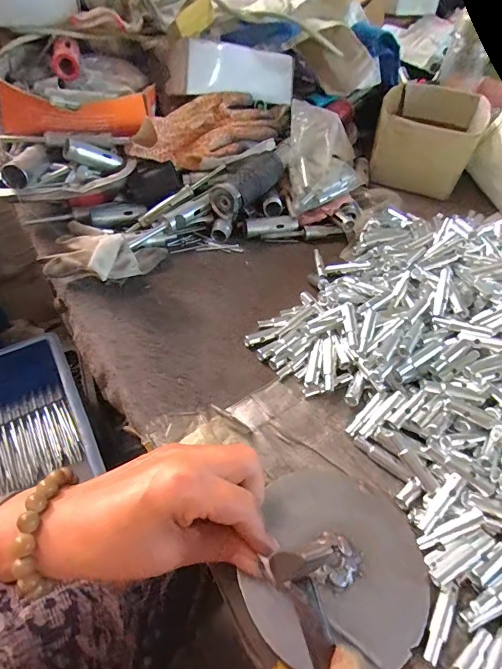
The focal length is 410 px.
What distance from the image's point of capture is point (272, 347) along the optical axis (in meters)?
0.40

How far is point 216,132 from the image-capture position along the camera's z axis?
21.50 inches

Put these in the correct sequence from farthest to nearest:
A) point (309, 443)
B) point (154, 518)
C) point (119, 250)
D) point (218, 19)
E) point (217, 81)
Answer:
point (217, 81)
point (218, 19)
point (119, 250)
point (309, 443)
point (154, 518)

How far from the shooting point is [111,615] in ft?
1.22

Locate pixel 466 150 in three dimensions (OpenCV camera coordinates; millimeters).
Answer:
(294, -252, 566)

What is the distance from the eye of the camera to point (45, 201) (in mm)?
502

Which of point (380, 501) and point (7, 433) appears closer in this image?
point (380, 501)

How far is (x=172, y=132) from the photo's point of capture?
515 millimetres

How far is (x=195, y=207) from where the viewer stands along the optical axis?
1.649 feet

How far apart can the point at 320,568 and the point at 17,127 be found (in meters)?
0.57

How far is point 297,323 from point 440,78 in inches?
22.95

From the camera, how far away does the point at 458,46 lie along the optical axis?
65.6 cm

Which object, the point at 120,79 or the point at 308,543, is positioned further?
the point at 120,79

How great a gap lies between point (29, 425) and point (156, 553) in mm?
499

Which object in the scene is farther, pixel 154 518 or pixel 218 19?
pixel 218 19

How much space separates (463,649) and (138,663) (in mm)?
280

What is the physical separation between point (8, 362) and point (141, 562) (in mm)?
492

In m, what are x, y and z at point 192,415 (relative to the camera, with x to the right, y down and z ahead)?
(-0.051, 0.070, 0.354)

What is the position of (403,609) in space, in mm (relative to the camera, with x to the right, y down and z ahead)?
(100, 180, 271)

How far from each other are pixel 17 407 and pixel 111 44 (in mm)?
563

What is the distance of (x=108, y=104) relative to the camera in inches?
19.38

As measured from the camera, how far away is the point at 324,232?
0.54m

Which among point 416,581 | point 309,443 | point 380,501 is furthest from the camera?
point 309,443
